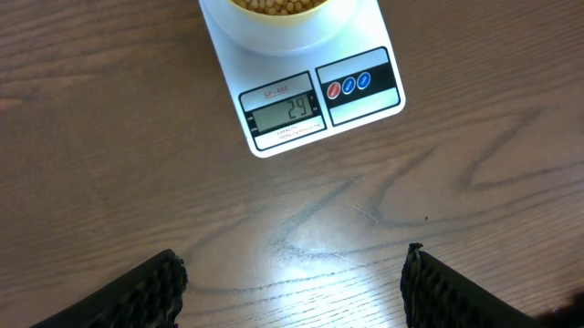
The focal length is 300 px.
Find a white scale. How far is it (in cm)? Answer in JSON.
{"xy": [315, 86], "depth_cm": 26.7}
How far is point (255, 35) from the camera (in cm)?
24.3
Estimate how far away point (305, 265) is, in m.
0.292
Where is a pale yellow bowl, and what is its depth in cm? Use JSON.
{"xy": [293, 19], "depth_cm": 20.8}
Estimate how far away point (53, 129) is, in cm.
28.6
